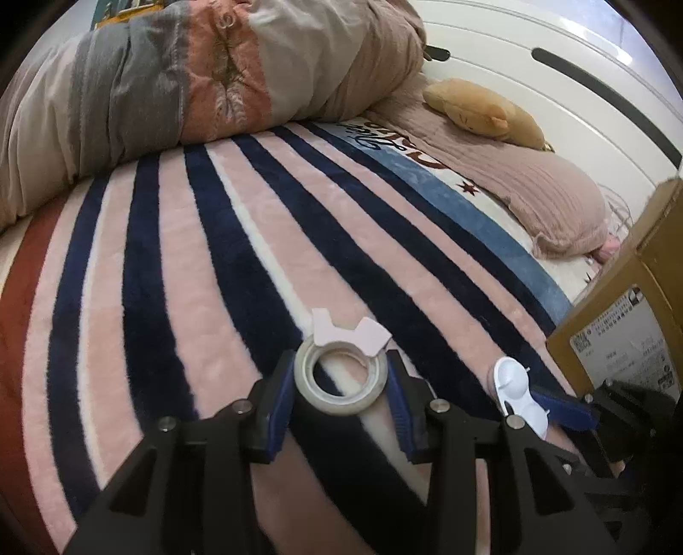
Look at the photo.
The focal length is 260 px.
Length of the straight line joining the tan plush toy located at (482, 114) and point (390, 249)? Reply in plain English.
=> roughly 309 mm
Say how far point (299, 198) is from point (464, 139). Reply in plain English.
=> It comes to 321 mm.
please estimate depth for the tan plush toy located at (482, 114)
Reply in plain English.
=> 289 mm.
